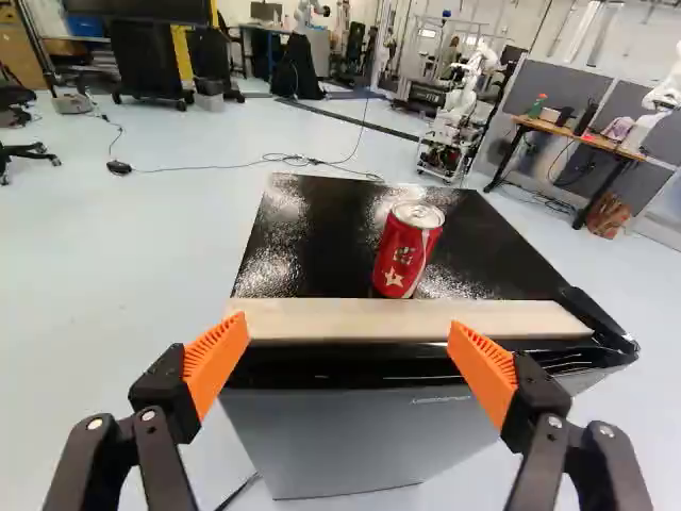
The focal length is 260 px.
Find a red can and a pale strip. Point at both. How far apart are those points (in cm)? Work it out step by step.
Red can: pixel (412, 229), depth ≈ 23.9 cm
Pale strip: pixel (275, 319), depth ≈ 27.7 cm
Offset in the image plane ≈ 16.8 cm
Depth offset = 27.7 - 23.9 = 3.8 cm
Total distance = sqrt(offset in the image plane^2 + depth offset^2) = sqrt(16.8^2 + 3.8^2) = 17.2 cm
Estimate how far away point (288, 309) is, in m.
0.291
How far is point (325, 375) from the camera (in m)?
0.257
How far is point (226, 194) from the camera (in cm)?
193.0
